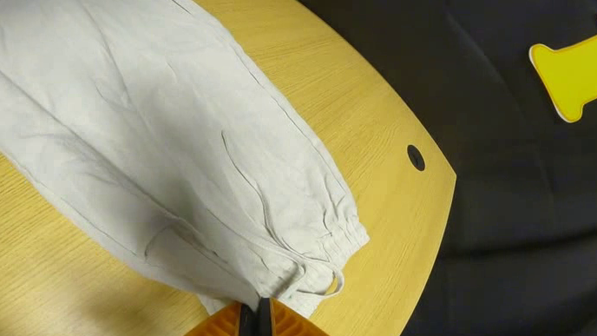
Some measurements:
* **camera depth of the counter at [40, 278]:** 12cm
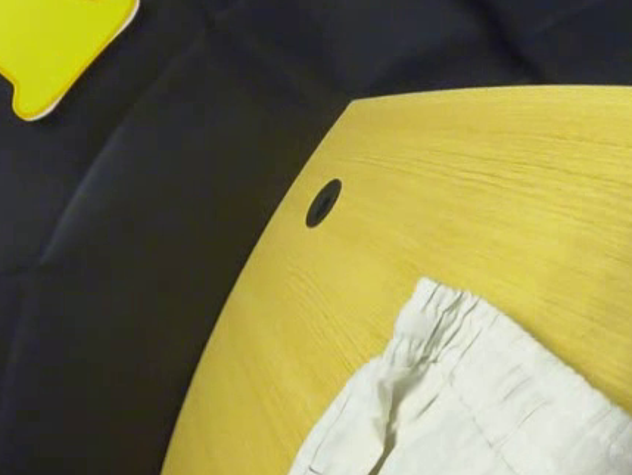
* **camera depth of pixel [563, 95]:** 26cm
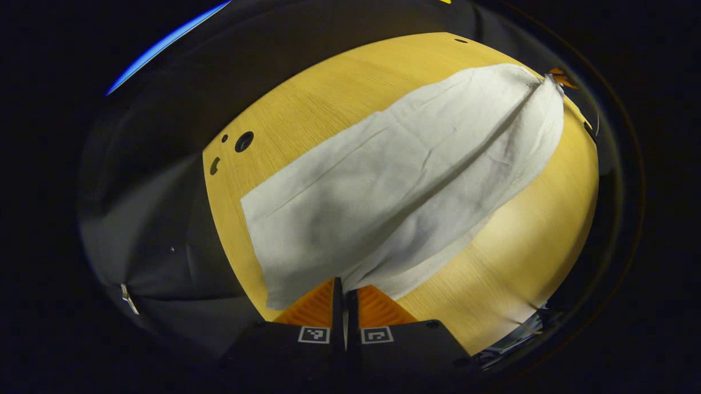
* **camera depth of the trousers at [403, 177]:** 21cm
